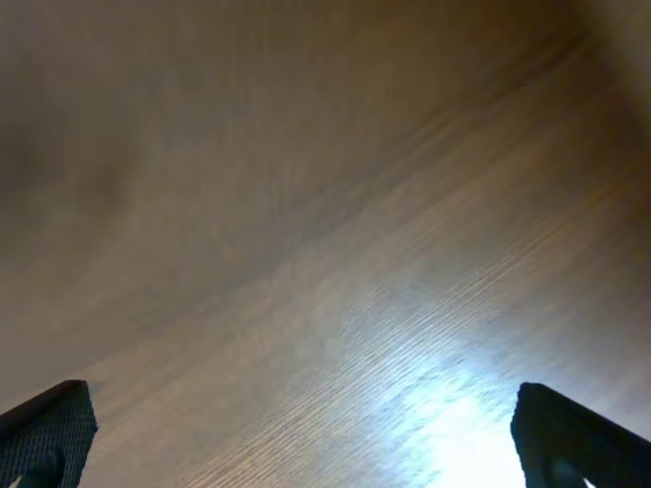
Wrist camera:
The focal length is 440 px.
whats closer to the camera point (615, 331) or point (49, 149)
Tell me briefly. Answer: Looking at point (615, 331) and point (49, 149), the camera sits closer to point (49, 149).
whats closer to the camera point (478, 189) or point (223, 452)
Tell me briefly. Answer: Looking at point (478, 189) and point (223, 452), the camera sits closer to point (223, 452).
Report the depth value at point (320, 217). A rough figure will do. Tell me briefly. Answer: From the lens, point (320, 217) is about 10 inches away.
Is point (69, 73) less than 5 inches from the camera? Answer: no
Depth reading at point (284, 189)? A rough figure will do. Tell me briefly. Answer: Measured from the camera, point (284, 189) is 10 inches away.
